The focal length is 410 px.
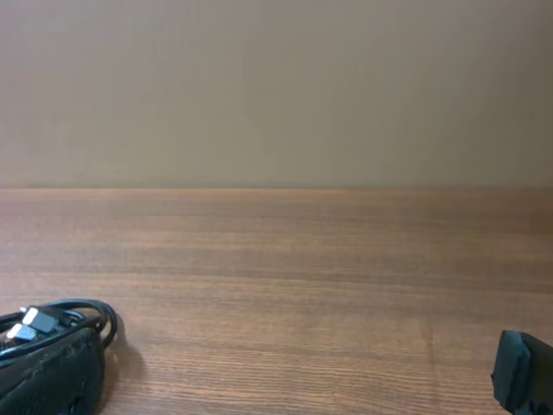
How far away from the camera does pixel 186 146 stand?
0.642 meters

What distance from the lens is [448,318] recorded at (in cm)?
35.5

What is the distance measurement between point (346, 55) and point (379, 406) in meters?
0.430

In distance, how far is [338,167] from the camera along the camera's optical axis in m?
0.617

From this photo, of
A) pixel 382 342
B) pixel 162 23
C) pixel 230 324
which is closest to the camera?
pixel 382 342

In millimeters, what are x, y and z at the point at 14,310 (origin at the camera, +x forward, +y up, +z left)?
(419, -100, 254)

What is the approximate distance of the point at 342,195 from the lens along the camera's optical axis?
0.592 meters

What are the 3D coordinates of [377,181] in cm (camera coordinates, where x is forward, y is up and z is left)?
(61.6, 4.0, -15.5)

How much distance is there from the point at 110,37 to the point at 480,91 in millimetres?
515

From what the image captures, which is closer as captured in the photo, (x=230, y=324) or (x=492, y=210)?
(x=230, y=324)

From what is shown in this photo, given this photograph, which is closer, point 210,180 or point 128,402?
point 128,402

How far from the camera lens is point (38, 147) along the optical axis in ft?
2.246

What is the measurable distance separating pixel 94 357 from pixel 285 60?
0.521 meters

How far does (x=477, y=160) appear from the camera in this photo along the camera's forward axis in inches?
22.60

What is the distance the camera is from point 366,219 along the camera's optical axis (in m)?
0.525

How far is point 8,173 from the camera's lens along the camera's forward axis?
719mm

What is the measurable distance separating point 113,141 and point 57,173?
0.126 m
